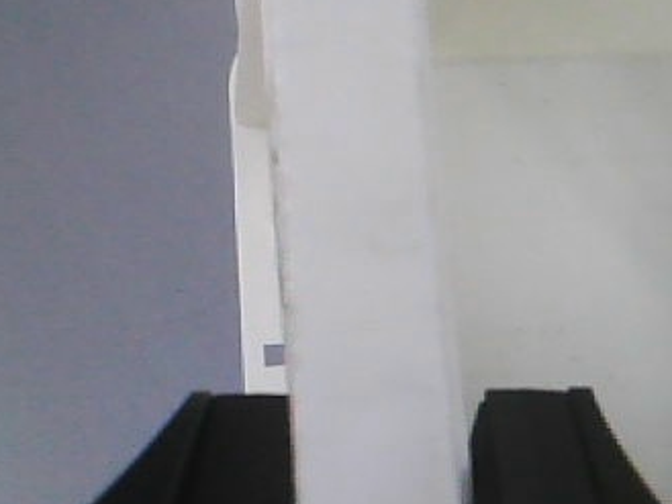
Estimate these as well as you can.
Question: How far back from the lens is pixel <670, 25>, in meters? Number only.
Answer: 0.307

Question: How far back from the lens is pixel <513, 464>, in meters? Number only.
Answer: 0.095

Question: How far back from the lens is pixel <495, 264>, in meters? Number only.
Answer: 0.333

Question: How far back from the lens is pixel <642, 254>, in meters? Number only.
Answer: 0.332

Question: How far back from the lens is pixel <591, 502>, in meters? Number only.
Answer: 0.091

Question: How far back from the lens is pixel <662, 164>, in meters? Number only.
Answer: 0.338

